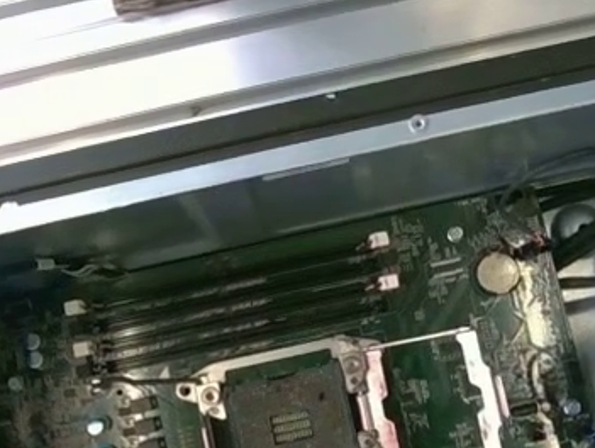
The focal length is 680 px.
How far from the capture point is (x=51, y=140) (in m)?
0.37

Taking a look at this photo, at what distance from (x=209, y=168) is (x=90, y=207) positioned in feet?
0.11

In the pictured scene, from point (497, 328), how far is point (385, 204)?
8.2 cm

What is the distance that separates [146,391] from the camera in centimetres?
32.0

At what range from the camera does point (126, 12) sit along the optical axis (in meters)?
0.39

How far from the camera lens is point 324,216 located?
1.044 feet

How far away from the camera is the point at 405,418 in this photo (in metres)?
0.32

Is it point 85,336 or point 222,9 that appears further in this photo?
point 222,9

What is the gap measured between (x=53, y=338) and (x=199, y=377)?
75 mm

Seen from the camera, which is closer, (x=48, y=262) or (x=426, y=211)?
(x=48, y=262)

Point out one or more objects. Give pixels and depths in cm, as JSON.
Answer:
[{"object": "cpu cover", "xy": [436, 394], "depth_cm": 31.9}]

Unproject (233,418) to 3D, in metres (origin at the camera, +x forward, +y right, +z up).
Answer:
(0.315, -0.031, -0.093)

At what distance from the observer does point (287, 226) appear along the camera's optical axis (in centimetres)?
32.0

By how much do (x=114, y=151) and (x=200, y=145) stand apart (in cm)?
2.4

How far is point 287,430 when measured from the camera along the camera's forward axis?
12.35 inches

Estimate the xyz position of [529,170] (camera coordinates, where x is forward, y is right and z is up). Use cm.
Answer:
(30.9, 10.5, 2.4)

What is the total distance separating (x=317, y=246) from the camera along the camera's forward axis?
1.087 ft
